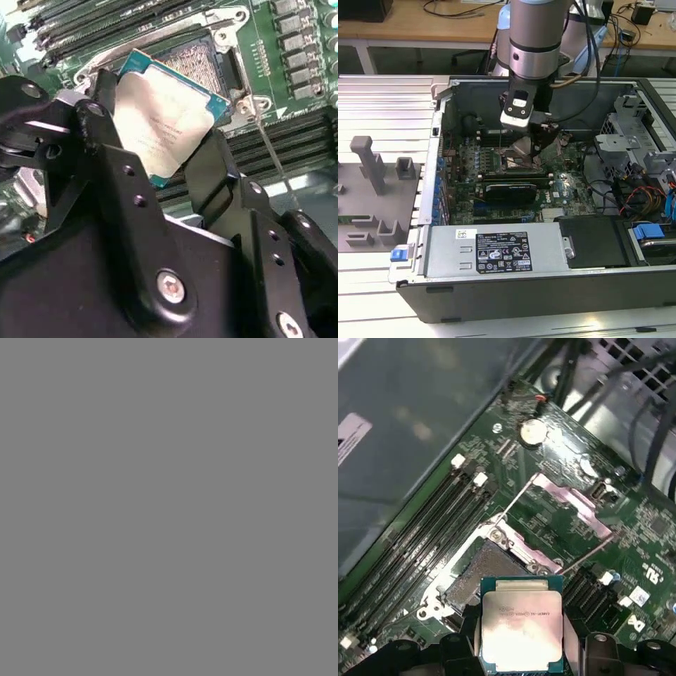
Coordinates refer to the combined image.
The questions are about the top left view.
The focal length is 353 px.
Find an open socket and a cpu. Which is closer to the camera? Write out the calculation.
Open socket: pixel (205, 65), depth: about 19.8 cm
Cpu: pixel (163, 122), depth: about 14.4 cm
Compare the depths: 14.4 < 19.8
Closer: cpu
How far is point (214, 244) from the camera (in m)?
0.090
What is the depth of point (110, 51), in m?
0.198
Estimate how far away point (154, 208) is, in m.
0.078
